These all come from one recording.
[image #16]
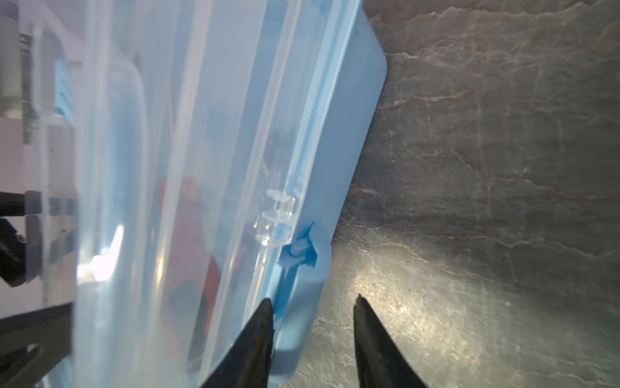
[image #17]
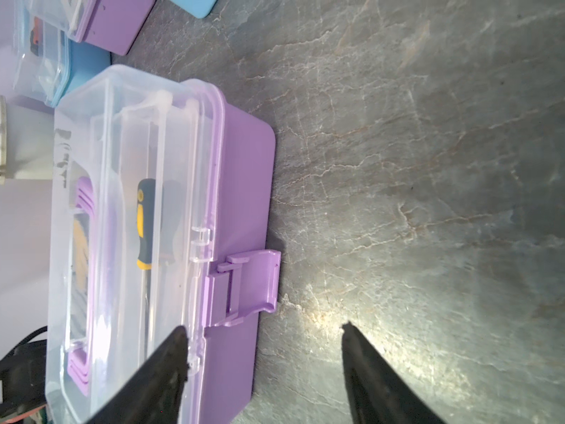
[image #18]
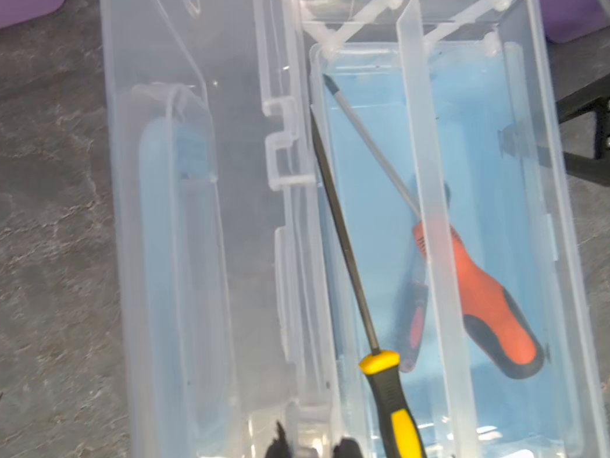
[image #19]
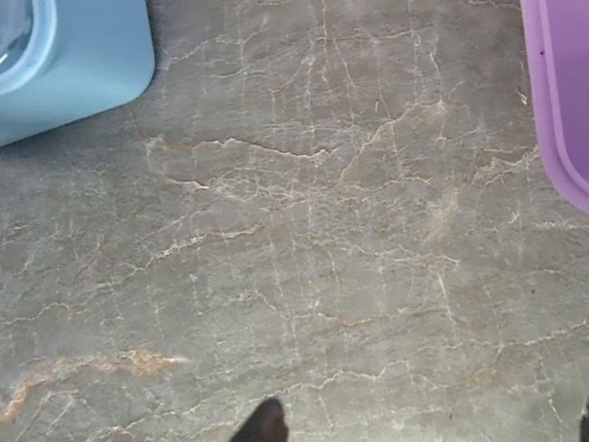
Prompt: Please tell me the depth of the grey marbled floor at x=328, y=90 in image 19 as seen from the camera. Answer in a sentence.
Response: The estimated depth of the grey marbled floor at x=328, y=90 in image 19 from the camera is 25.1 cm.

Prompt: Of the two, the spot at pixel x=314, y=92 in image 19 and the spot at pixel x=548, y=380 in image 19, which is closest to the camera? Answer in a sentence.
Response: Measured from the camera, the closer of the spot at pixel x=314, y=92 in image 19 and the spot at pixel x=548, y=380 in image 19 is the spot at pixel x=548, y=380 in image 19.

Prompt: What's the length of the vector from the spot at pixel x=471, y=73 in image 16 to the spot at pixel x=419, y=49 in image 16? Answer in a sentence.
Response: The 3D distance between the spot at pixel x=471, y=73 in image 16 and the spot at pixel x=419, y=49 in image 16 comes to 3.0 cm.

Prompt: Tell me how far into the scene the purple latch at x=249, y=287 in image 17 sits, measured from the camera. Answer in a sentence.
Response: The camera sees the purple latch at x=249, y=287 in image 17 at a depth of 18.1 cm.

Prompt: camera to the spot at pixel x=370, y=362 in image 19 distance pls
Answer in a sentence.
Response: The spot at pixel x=370, y=362 in image 19 lies at roughly 24.4 cm from the camera.

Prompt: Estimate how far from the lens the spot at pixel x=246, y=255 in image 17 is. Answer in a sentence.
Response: Looking through the camera, the spot at pixel x=246, y=255 in image 17 is about 17.3 cm away.

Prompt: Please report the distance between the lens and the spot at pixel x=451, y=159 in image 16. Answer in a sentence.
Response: The distance from the camera to the spot at pixel x=451, y=159 in image 16 comes out to 11.8 cm.

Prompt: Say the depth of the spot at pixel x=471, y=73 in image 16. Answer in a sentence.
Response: The camera sees the spot at pixel x=471, y=73 in image 16 at a depth of 11.2 cm.

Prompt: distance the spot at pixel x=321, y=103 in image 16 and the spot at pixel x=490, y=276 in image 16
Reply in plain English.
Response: Straight-line distance, the spot at pixel x=321, y=103 in image 16 to the spot at pixel x=490, y=276 in image 16: 11.7 cm.

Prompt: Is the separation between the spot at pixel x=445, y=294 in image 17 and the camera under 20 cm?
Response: Yep.

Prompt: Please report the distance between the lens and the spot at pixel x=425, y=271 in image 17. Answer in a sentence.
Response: In camera coordinates, the spot at pixel x=425, y=271 in image 17 has a depth of 14.8 cm.

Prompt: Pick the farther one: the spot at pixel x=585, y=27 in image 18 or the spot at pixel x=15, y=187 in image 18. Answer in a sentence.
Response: Seen from the camera, of the spot at pixel x=585, y=27 in image 18 and the spot at pixel x=15, y=187 in image 18 the further one is the spot at pixel x=585, y=27 in image 18.

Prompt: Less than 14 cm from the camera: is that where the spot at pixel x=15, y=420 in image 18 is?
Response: Nope.

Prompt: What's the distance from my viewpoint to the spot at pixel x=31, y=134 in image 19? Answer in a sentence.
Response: The distance between the lens and the spot at pixel x=31, y=134 in image 19 is 31.7 cm.

